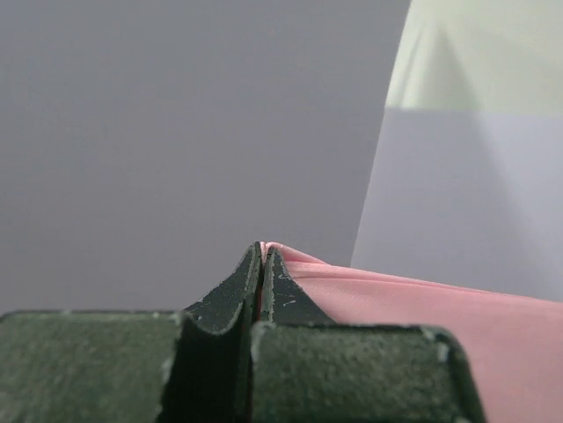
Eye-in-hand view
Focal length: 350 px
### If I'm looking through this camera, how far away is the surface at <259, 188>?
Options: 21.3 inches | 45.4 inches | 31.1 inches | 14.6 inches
31.1 inches

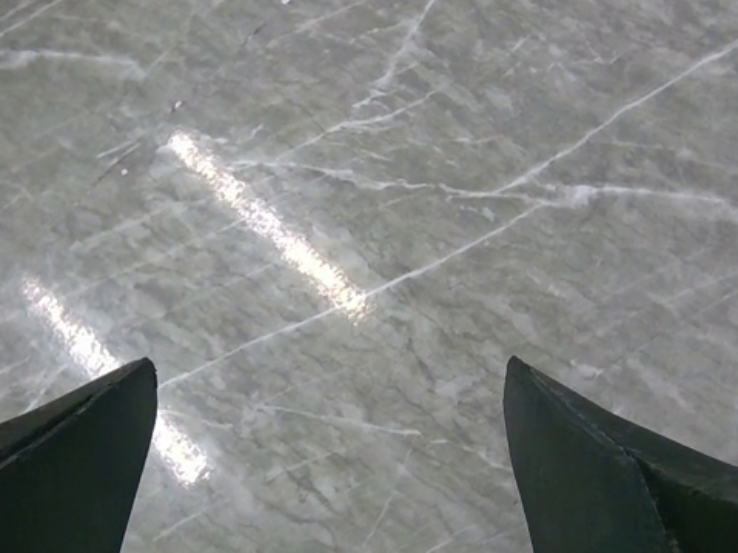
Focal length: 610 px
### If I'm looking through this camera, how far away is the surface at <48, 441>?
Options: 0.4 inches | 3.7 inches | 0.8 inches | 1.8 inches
3.7 inches

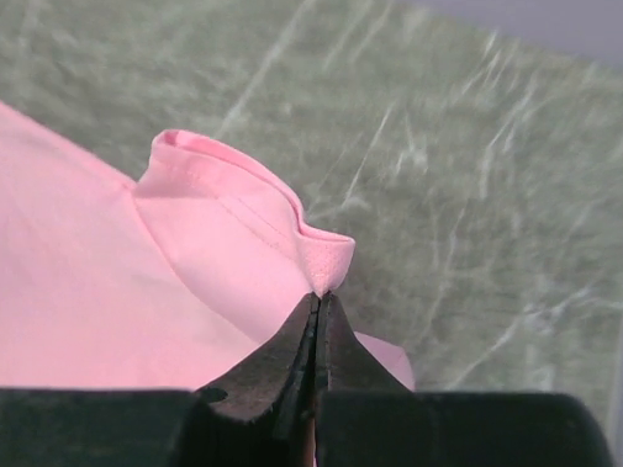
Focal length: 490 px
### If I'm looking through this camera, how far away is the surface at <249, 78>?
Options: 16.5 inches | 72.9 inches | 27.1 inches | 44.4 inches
16.5 inches

